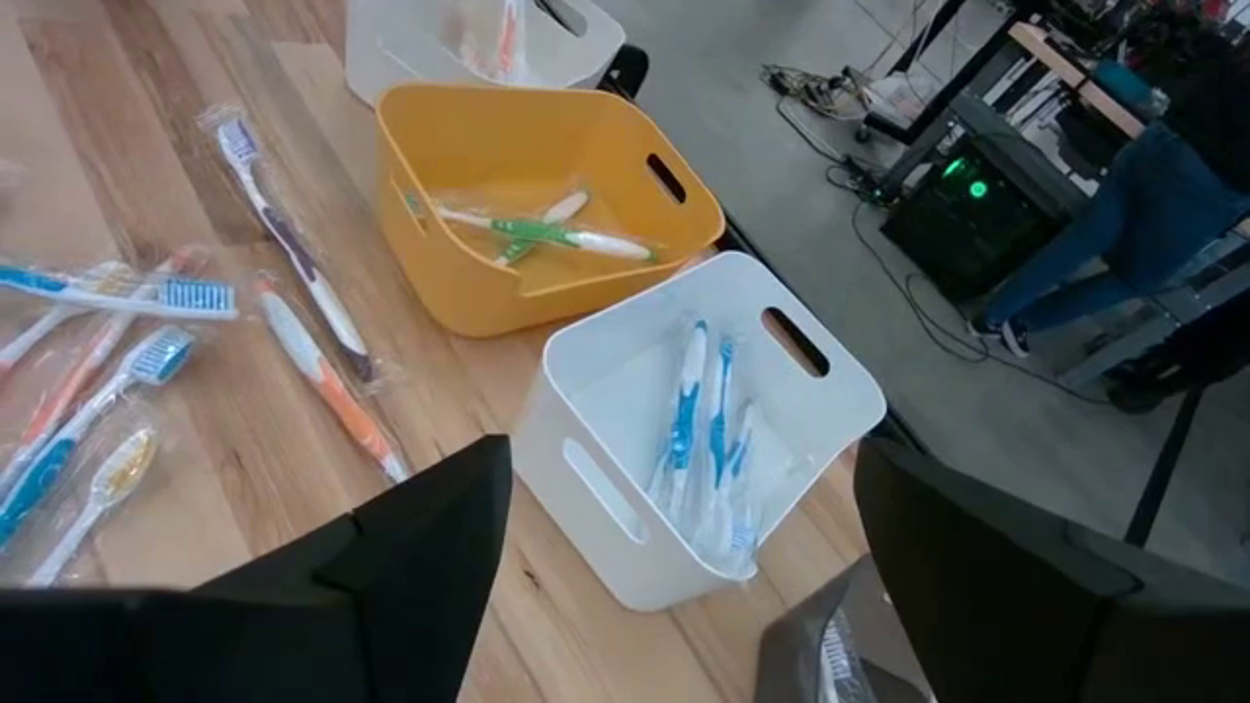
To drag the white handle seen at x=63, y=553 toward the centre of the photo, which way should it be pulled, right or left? right
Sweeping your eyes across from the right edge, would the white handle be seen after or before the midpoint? after
